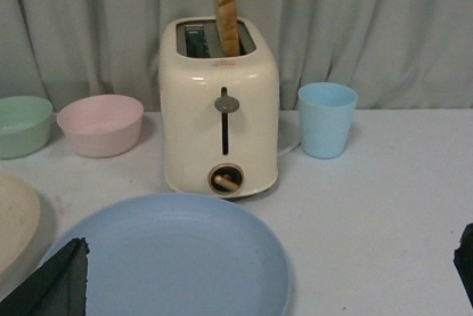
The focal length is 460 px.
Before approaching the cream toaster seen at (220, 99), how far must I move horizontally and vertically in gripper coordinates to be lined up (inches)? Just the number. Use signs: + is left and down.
+0.2, +4.9
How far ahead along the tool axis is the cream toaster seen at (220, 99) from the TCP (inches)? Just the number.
13.3
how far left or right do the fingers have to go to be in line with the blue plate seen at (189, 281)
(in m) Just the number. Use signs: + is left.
+0.034
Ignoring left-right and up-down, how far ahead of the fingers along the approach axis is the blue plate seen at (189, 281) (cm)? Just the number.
22.6
